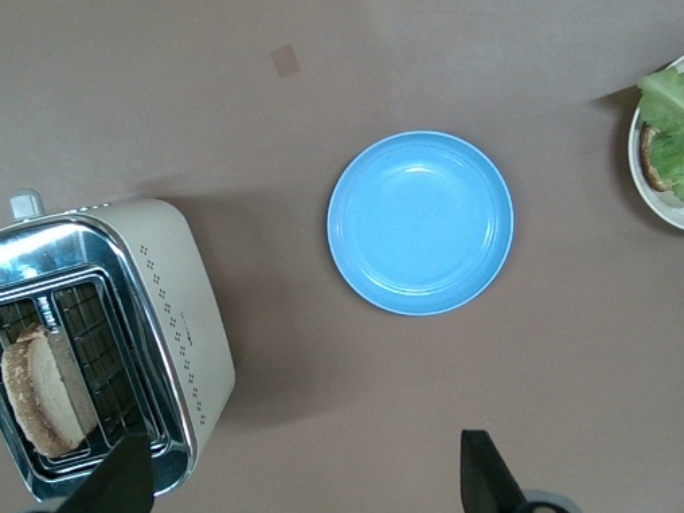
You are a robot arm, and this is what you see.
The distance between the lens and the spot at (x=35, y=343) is 394 millimetres.
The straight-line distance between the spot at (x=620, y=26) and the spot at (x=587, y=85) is 67 millimetres.
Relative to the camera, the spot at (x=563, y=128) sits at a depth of 558 millimetres.
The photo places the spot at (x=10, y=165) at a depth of 565 millimetres.
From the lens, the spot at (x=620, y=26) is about 538 millimetres away.
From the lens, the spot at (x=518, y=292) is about 591 millimetres away.
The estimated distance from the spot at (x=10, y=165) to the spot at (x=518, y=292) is 582 millimetres.
